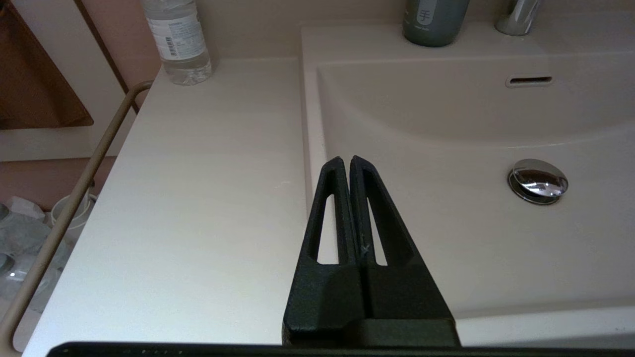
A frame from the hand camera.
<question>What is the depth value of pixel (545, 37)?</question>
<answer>43.9 cm.</answer>
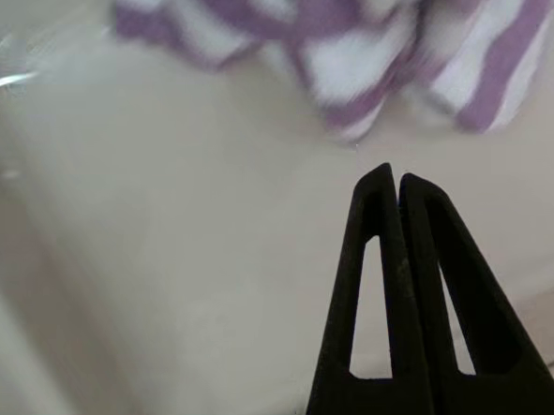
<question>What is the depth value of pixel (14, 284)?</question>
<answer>30.3 cm.</answer>
